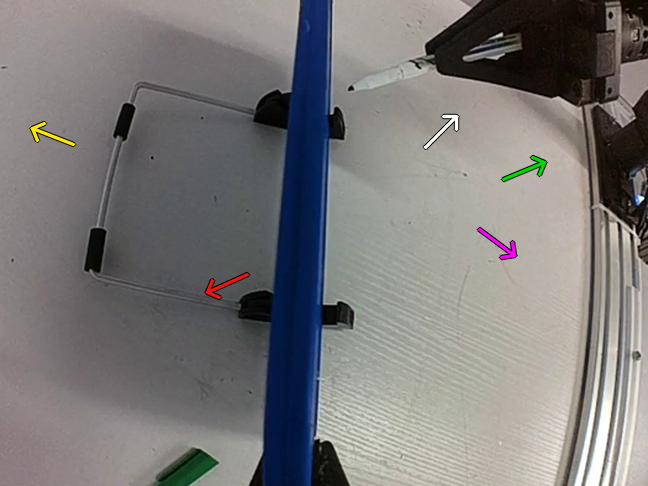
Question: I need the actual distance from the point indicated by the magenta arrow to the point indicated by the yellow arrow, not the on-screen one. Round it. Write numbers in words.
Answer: forty-two centimetres

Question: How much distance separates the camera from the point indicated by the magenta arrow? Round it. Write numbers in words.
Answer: thirty-seven centimetres

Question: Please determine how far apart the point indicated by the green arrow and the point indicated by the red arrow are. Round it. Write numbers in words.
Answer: forty centimetres

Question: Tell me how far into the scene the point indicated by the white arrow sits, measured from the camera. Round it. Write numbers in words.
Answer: forty-one centimetres

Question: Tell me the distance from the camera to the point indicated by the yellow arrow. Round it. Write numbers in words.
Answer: twenty-six centimetres

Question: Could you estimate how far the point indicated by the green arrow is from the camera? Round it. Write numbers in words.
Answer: forty-four centimetres

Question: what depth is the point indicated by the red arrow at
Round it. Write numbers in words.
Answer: twenty-six centimetres

